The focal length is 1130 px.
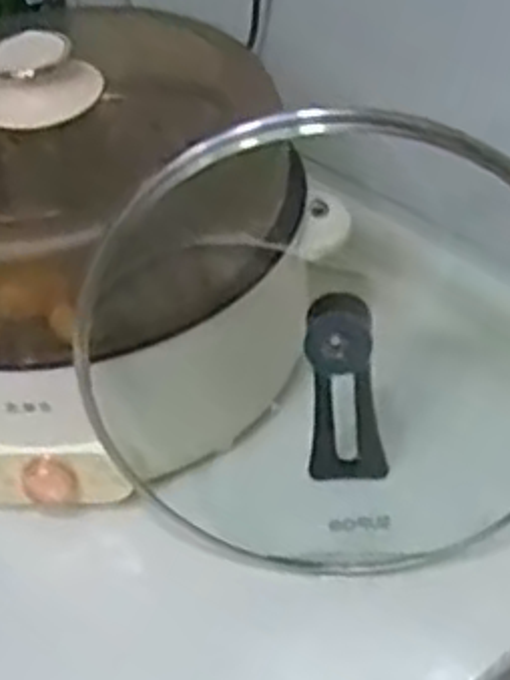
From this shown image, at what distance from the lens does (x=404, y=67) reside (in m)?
0.932

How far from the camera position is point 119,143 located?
89.2 centimetres

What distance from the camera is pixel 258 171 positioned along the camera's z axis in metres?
0.783

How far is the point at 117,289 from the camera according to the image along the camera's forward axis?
28.12 inches

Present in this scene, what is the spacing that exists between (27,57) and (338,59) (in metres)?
0.277

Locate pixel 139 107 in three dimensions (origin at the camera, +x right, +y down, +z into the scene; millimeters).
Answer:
(-90, -182, 887)

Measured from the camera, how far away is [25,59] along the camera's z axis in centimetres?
76.2

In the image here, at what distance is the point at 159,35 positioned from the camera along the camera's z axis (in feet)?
2.852

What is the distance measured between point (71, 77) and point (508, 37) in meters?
0.359

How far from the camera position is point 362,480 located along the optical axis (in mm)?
804

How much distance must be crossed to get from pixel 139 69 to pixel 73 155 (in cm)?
8.5

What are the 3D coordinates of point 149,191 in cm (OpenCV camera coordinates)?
(-5.9, -8.4, 63.8)

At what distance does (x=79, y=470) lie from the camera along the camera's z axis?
785 mm

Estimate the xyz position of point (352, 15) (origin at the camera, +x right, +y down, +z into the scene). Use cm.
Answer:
(7.8, -25.9, 90.3)

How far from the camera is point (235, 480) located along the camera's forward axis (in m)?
0.821

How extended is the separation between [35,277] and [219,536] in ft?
0.725
